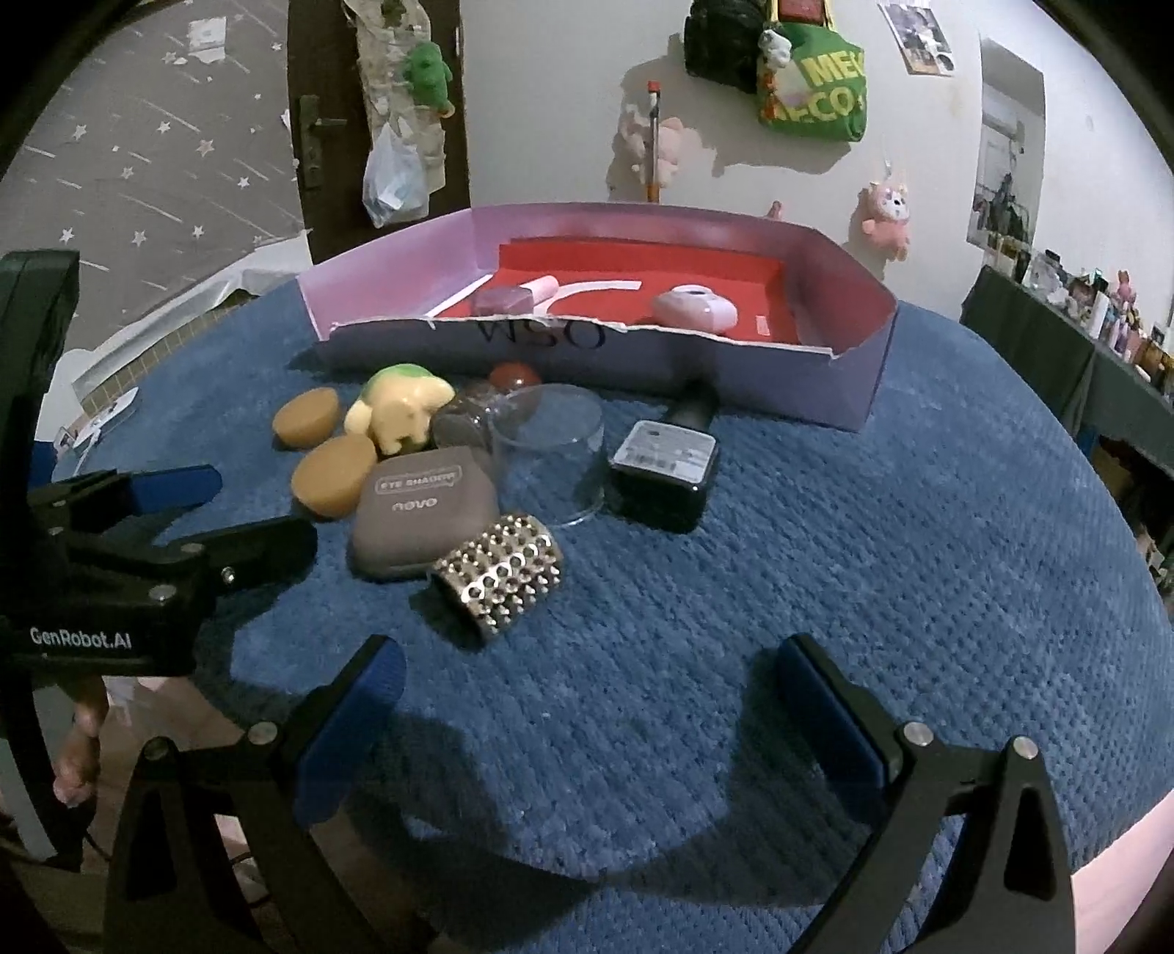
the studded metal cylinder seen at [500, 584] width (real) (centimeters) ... 3
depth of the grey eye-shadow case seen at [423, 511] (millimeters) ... 131
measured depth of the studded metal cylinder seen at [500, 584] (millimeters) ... 108
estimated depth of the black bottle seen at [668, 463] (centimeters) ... 14
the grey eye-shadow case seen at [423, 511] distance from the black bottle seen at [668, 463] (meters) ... 0.08
